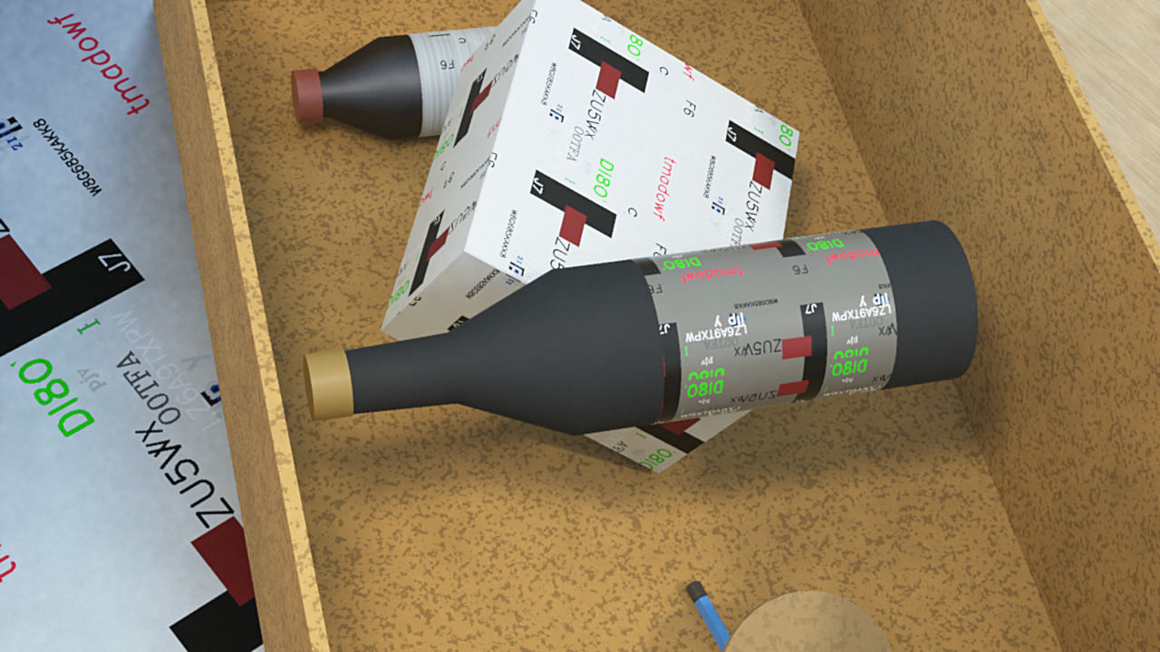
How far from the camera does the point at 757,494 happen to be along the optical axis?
1.027 meters

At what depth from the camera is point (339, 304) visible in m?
1.058

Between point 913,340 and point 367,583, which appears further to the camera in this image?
point 367,583

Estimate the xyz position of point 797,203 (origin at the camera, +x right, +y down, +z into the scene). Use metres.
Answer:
(0.126, -0.071, 1.142)

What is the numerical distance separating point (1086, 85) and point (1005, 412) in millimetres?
1594

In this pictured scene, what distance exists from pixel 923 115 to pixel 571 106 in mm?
216

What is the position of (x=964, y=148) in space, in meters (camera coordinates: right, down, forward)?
(0.203, -0.094, 1.034)

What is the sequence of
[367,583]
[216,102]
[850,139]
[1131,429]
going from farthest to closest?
1. [850,139]
2. [367,583]
3. [1131,429]
4. [216,102]

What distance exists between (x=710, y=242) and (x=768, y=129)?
0.096 metres

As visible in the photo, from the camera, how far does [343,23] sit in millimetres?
1173

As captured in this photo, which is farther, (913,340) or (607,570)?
(607,570)

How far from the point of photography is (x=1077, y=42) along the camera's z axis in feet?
8.413

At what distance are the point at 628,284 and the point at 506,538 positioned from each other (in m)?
0.188

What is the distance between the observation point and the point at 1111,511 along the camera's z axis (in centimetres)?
93.2

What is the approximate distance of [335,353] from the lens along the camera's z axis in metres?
0.855

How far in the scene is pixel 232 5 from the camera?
1.168 m

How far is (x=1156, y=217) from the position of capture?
2.411 metres
